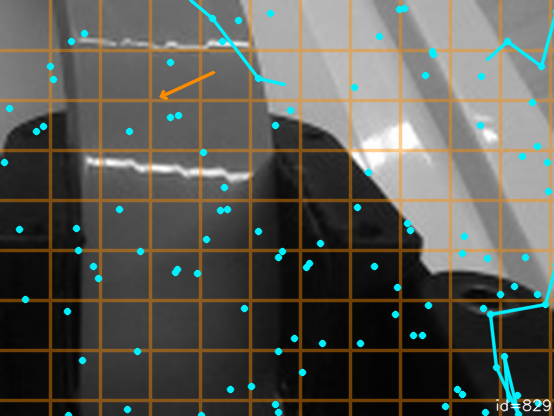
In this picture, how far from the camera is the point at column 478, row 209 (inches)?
8.4 in

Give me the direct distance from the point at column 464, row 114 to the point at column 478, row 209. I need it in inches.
1.0 in

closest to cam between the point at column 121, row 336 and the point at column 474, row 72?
The point at column 121, row 336

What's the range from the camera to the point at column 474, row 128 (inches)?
8.5 in

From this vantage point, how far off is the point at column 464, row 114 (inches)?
8.6 in

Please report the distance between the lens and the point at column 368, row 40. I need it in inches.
9.1 in

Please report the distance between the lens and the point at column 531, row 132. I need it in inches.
8.7 in

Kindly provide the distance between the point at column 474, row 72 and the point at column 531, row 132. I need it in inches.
0.9 in

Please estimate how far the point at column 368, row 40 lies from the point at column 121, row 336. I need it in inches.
6.6 in

